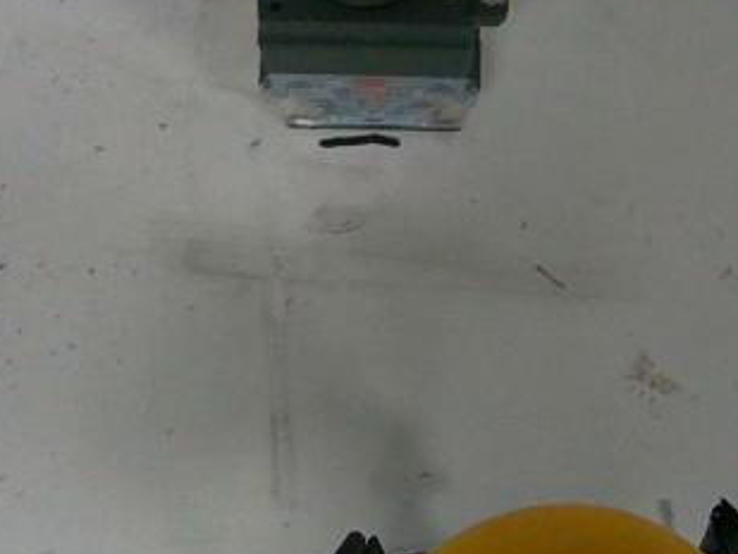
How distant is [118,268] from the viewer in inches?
7.22

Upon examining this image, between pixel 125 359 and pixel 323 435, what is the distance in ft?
0.132

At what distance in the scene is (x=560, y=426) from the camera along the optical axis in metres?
0.170

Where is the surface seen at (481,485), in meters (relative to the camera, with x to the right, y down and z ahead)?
(0.020, 0.038, 0.169)

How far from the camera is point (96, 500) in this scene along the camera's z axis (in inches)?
6.93

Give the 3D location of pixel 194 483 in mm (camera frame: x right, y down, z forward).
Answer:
(-32, 38, 174)

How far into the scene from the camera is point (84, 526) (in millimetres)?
175

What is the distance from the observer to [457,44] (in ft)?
0.498

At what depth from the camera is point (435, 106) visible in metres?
0.171

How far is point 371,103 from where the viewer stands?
6.70 inches

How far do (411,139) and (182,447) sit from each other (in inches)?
2.85

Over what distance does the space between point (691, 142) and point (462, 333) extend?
0.056 metres

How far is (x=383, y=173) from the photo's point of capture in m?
0.184

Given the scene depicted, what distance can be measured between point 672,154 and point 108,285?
10.9 centimetres

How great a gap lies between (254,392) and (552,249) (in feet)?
0.202

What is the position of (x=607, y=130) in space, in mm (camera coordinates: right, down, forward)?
(45, -28, 179)

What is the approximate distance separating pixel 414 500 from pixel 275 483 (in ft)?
0.083

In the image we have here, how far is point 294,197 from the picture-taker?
0.603 feet

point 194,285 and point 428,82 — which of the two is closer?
point 428,82

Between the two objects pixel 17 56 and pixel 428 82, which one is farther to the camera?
pixel 17 56
